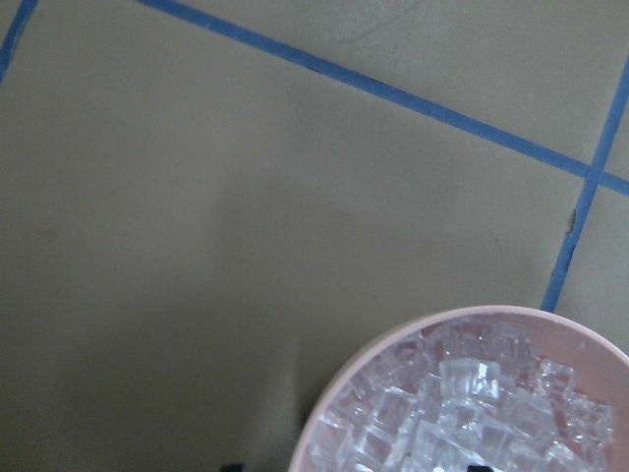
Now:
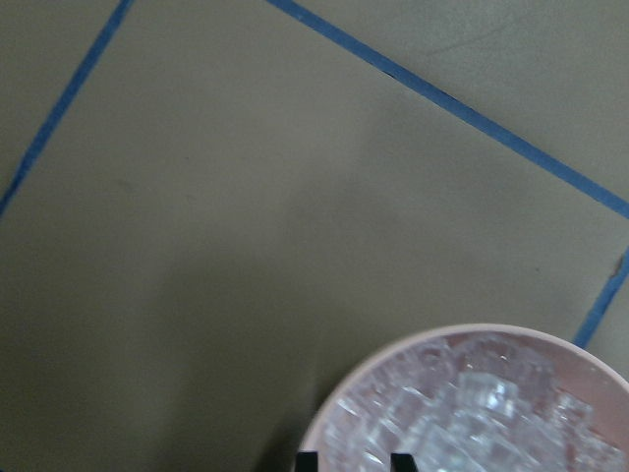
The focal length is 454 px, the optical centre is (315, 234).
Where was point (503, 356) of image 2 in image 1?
[480, 336]
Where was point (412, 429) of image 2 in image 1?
[400, 429]
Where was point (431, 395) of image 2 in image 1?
[414, 390]
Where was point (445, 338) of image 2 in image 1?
[420, 329]
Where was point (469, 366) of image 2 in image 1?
[448, 353]
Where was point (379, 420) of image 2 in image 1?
[365, 428]
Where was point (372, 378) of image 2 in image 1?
[351, 385]
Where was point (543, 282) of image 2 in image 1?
[503, 252]
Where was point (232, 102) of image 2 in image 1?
[153, 124]
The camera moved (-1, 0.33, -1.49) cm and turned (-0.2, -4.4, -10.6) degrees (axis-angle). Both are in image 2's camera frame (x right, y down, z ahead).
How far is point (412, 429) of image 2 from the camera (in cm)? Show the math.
Same point in image 1: (400, 429)
Lens distortion: small
Without the rotation = (400, 429) rotated by (0.2, 4.4, 10.6) degrees = (398, 446)
Disparity in y = 446 - 429 = 17 px
Pixels from centre = 446 - 234 = 212 px
Depth = (focal length × move down - pixels from centre × move ahead) / disparity = (454 × 0.33 - 212 × (-1.49)) / 17 = (149.82 - (-315.88)) / 17 = 465.7 / 17 = 27.4 cm
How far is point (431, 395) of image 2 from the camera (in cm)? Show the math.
Same point in image 1: (414, 390)
Lens distortion: small
Without the rotation = (414, 390) rotated by (0.2, 4.4, 10.6) degrees = (420, 410)
Disparity in y = 410 - 395 = 15 px
Pixels from centre = 410 - 234 = 176 px
Depth = (focal length × move down - pixels from centre × move ahead) / disparity = (454 × 0.33 - 176 × (-1.49)) / 15 = (149.82 - (-262.24)) / 15 = 412.06 / 15 = 27.5 cm
